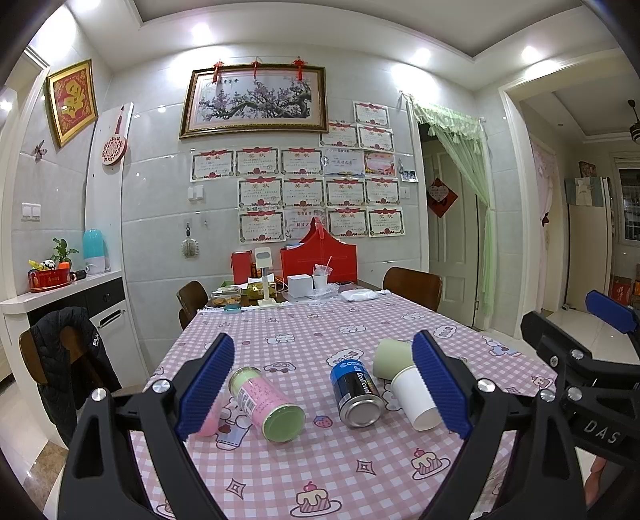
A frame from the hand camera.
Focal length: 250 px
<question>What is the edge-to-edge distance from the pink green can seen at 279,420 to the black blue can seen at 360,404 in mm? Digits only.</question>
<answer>47</answer>
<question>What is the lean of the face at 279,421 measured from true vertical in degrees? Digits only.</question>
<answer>7</answer>
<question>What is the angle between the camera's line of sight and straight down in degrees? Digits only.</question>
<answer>84</answer>
